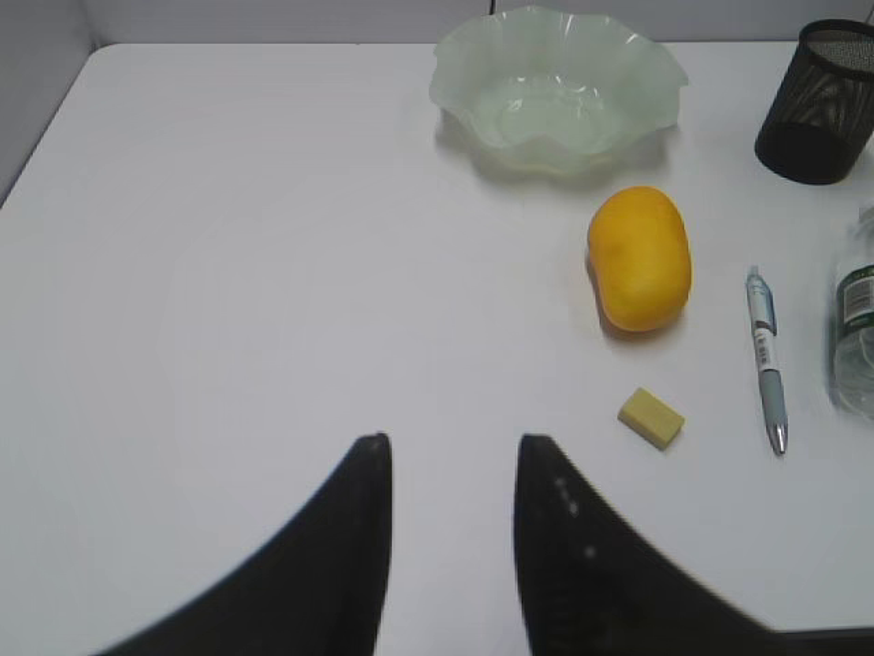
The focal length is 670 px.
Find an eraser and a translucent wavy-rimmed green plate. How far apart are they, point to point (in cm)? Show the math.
Eraser: at (645, 413), depth: about 39.4 cm
Translucent wavy-rimmed green plate: at (556, 89), depth: about 63.3 cm
Gap in the image plane: about 26.5 cm
Depth gap = 63.3 - 39.4 = 23.9 cm
Total distance = sqrt(gap in the image plane^2 + depth gap^2) = sqrt(26.5^2 + 23.9^2) = 35.7 cm
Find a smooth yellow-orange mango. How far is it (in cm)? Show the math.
Position in the image: (638, 245)
Edges: (595, 270), (687, 246)
Size in the image = sqrt((687 - 595)^2 + (270 - 246)^2) = 95 px
Physical size: about 5.9 cm
Depth = focal length * physical size / size in the image = 670 * 5.9 / 95 = 41.6 cm
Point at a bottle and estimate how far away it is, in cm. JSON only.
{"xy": [854, 304], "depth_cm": 41.3}
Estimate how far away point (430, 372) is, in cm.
42.3
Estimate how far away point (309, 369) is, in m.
0.424
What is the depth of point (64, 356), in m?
0.428
